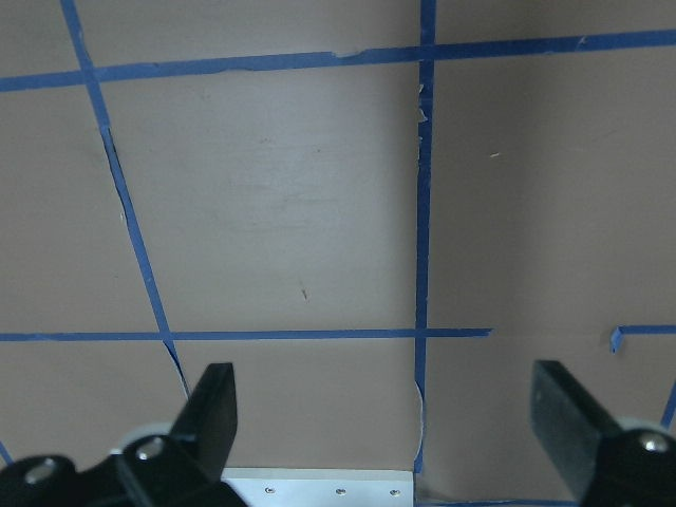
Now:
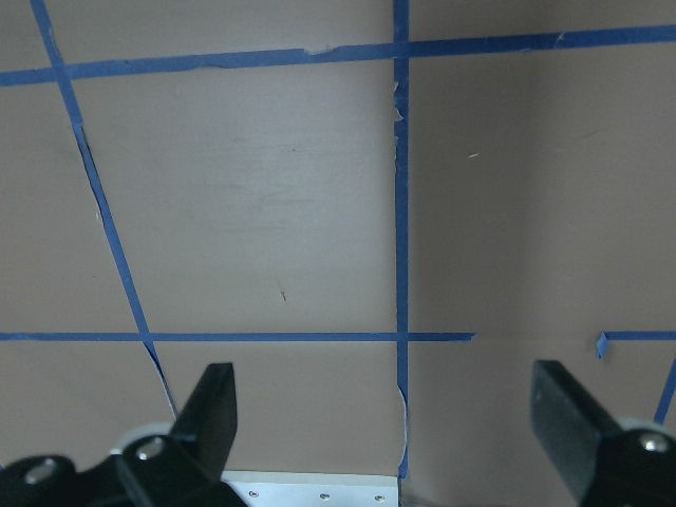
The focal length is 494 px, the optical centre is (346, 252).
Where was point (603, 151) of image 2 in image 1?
[621, 151]
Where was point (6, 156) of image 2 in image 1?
[32, 158]
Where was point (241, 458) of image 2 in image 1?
[257, 455]
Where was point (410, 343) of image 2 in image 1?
[428, 339]
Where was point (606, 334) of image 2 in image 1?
[621, 328]
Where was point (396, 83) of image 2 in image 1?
[421, 85]
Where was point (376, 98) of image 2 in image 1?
[401, 100]
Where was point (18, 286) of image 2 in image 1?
[39, 287]
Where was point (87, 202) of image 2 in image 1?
[111, 203]
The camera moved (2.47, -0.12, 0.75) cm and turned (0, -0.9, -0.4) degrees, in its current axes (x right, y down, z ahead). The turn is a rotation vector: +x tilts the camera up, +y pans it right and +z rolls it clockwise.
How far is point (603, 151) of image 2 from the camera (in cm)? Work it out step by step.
Same point in image 1: (621, 151)
Lens distortion: small
Without the rotation = (621, 151) rotated by (0, 0.9, 0.4) degrees = (632, 152)
Shift in x = 632 - 603 = 29 px
Pixels from centre = 632 - 346 = 286 px
Depth = (focal length · move right - pixels from centre · move ahead) / shift = (494 · 2.47 - 286 · 0.75) / 29 = (1220.18 - 214.5) / 29 = 1005.68 / 29 = 34.7 cm
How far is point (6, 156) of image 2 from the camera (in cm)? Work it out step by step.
Same point in image 1: (32, 158)
Lens distortion: small
Without the rotation = (32, 158) rotated by (0, 0.9, 0.4) degrees = (43, 157)
Shift in x = 43 - 6 = 37 px
Pixels from centre = 43 - 346 = -303 px
Depth = (focal length · move right - pixels from centre · move ahead) / shift = (494 · 2.47 - (-303) · 0.75) / 37 = (1220.18 - (-227.25)) / 37 = 1447.43 / 37 = 39.1 cm
